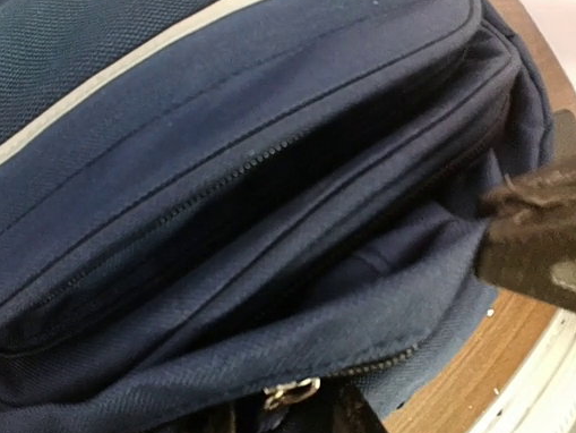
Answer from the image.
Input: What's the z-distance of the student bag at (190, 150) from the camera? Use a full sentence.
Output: In this image, the depth of the student bag at (190, 150) is roughly 9.1 centimetres.
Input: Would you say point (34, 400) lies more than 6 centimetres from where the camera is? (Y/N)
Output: Y
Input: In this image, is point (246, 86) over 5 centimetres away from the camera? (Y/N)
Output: Y
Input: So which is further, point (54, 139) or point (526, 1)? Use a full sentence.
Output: For point (54, 139) versus point (526, 1), the deeper object is point (526, 1).
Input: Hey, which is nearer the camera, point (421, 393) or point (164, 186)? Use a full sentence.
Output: Between point (421, 393) and point (164, 186), the one more in the foreground is point (164, 186).
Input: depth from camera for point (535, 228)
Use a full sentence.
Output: Point (535, 228) appears at a camera distance of 5.6 centimetres.
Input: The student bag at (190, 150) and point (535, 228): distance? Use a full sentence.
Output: The distance from the student bag at (190, 150) to point (535, 228) is 7.7 centimetres.
